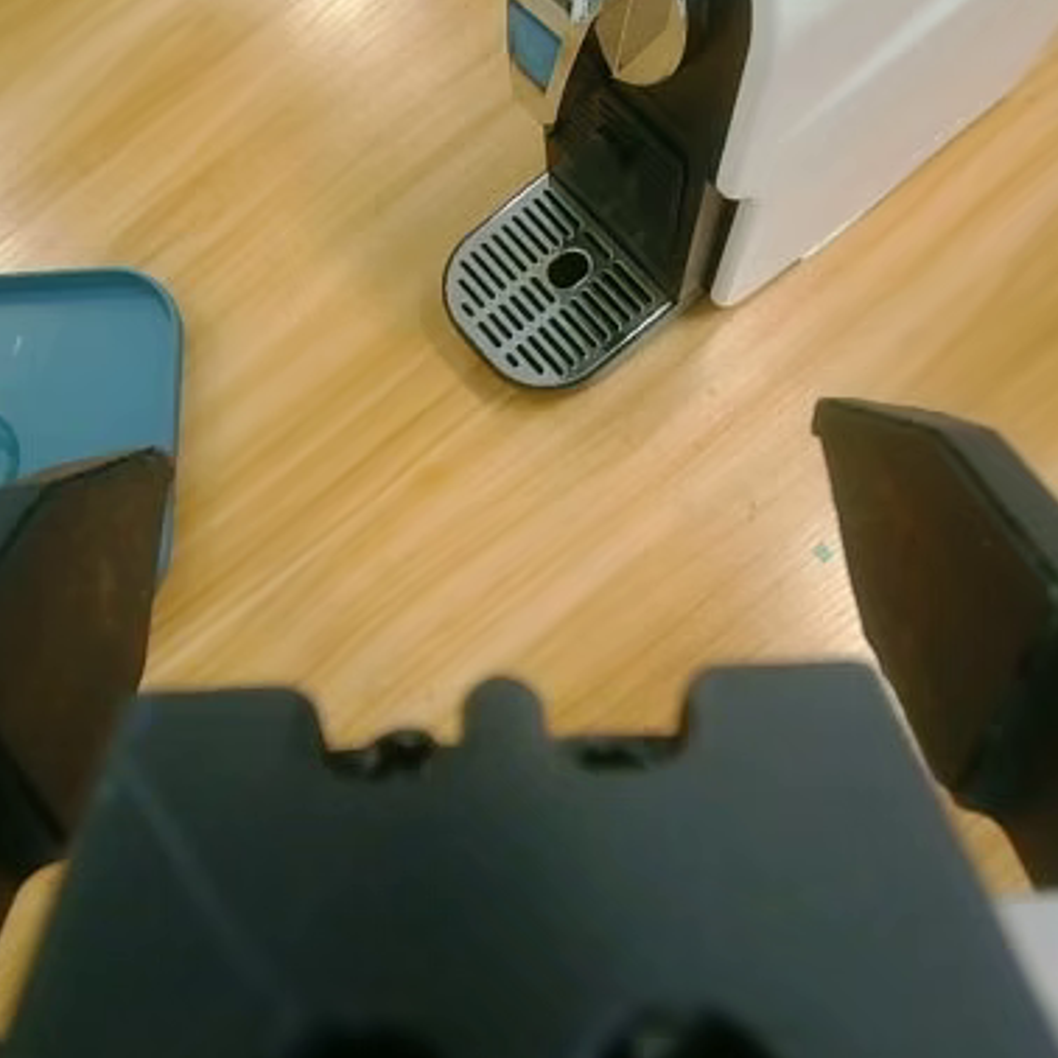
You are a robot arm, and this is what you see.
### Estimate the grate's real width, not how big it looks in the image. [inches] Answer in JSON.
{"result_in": 3.2}

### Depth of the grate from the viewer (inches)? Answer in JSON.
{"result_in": 13.9}

